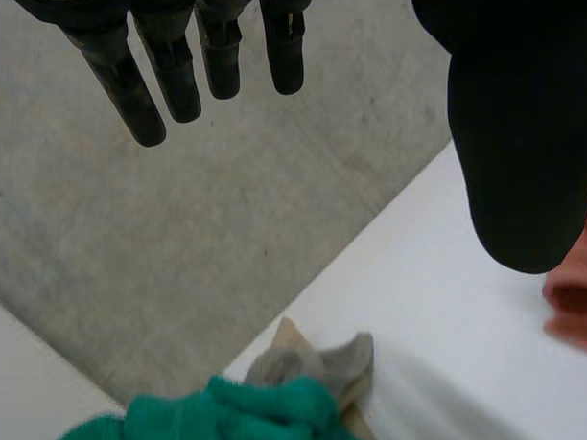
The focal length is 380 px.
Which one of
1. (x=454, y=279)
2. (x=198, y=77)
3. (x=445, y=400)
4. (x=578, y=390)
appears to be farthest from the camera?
(x=198, y=77)

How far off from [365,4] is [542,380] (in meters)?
0.688

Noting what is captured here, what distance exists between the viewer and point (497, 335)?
0.957 feet

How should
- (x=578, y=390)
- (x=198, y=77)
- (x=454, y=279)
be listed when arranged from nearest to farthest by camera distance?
(x=578, y=390)
(x=454, y=279)
(x=198, y=77)

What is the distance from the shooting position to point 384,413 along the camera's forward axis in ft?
1.022

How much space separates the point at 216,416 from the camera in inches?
11.29

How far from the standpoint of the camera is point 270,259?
0.687m

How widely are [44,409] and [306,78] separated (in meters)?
0.664

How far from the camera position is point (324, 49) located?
69.1 centimetres

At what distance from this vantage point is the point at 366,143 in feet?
2.352

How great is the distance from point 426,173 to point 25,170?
687 millimetres

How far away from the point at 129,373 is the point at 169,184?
33.3 cm

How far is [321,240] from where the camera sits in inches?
27.81

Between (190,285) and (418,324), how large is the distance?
0.420 metres

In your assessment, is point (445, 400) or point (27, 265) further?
point (27, 265)

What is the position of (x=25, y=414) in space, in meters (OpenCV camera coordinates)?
(-0.357, 0.260, 0.496)

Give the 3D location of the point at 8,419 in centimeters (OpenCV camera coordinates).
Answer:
(-36.3, 25.4, 47.5)

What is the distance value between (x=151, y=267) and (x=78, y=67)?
0.347 metres

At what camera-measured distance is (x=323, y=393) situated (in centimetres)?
28.9

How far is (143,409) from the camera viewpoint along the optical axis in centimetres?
35.3

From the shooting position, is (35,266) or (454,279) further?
(35,266)

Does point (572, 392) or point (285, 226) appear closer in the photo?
point (572, 392)

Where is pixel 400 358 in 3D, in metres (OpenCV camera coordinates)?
(0.100, 0.130, 0.350)
